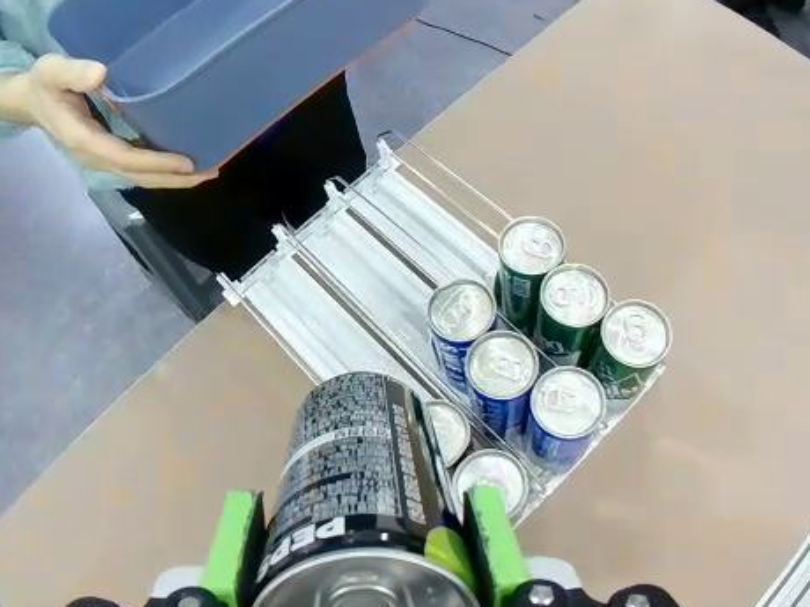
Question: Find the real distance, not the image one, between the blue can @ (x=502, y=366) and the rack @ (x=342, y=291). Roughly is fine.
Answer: 10 inches

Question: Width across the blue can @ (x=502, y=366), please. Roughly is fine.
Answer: 2 inches

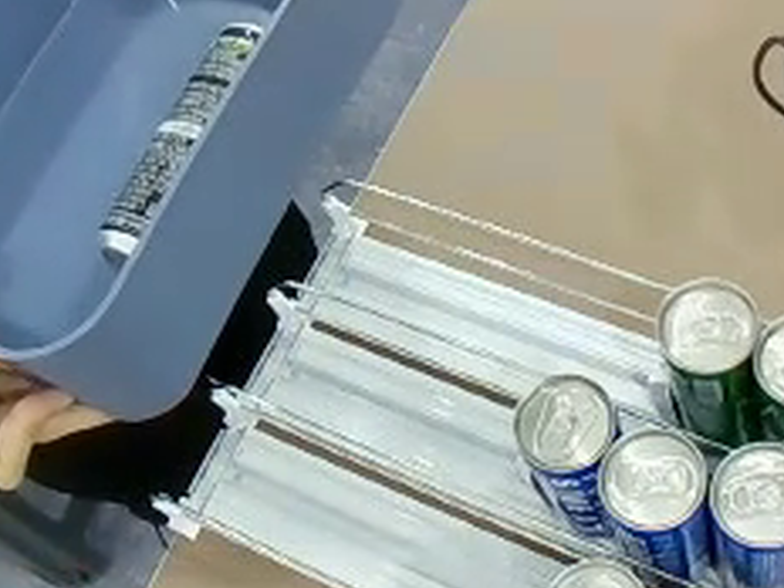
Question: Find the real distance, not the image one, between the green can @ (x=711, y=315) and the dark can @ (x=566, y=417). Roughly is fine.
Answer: 3 inches

